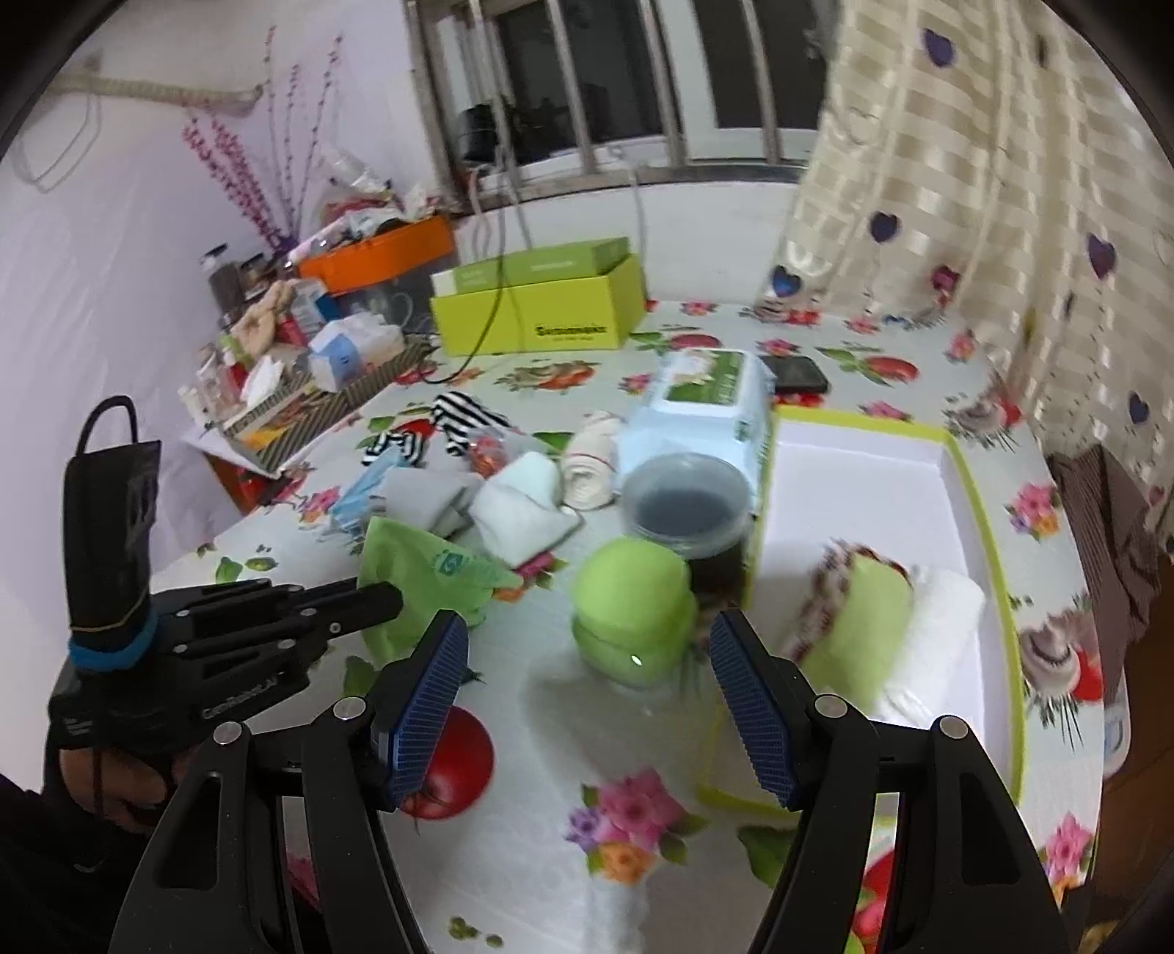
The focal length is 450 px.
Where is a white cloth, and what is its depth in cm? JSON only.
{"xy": [588, 459], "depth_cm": 29.2}
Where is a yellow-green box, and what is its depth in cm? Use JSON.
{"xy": [596, 312], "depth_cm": 50.9}
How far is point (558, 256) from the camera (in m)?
0.478
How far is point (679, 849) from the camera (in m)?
0.147
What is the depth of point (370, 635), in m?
0.200
